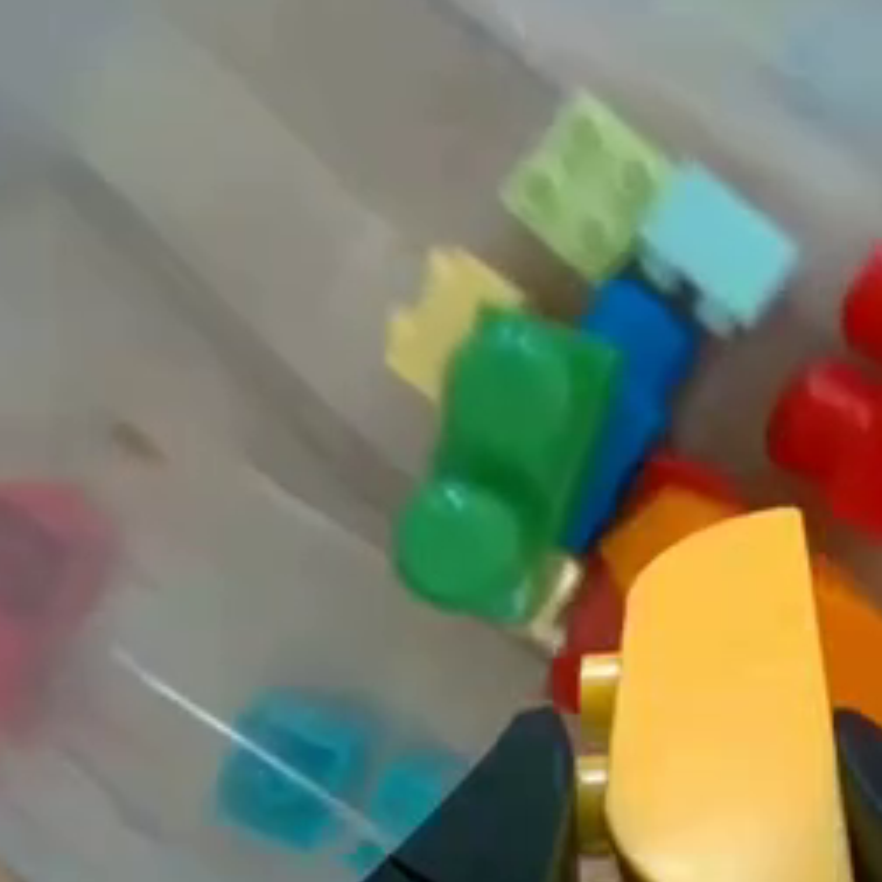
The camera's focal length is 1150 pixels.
If you crop this photo a little at a time from the top edge, which of the green block seen at <582, 187> or the blue block seen at <635, 323> gets cut off first?
The green block
If the arm on the image's right takes whichever of the two is further right, which does it take, the rounded yellow plastic block seen at <729, 845> or the green block seen at <582, 187>?
The rounded yellow plastic block
If an editor dragged the two together until they overlapped, respecting occlusion by depth, which of the rounded yellow plastic block seen at <729, 845> or the green block seen at <582, 187> would stay fully visible?
The rounded yellow plastic block
If a robot mixed up left and right and fetched what it thought was the left one of the green block seen at <582, 187> and the rounded yellow plastic block seen at <729, 845> in this image, which would it bring, the rounded yellow plastic block seen at <729, 845> or the green block seen at <582, 187>?
The rounded yellow plastic block
If this were one lens of a stereo pair, which would show the smaller disparity between left and right images: the green block seen at <582, 187> or the rounded yellow plastic block seen at <729, 845>?
The green block
In a horizontally flipped, selfie-style version of this photo, is the blue block seen at <635, 323> on the left or right?
Left
